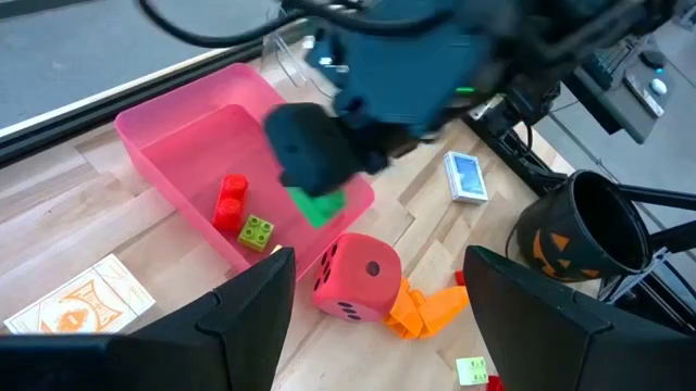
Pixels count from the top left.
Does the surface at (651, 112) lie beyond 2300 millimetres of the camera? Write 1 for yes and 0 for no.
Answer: 0
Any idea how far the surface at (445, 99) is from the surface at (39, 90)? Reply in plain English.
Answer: As the crow flies, the surface at (445, 99) to the surface at (39, 90) is 157.5 centimetres.
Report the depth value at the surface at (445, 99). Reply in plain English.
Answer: From the viewpoint of this photo, the surface at (445, 99) is 16.0 centimetres away.
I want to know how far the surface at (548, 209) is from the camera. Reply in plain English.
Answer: In camera coordinates, the surface at (548, 209) has a depth of 56.3 centimetres.
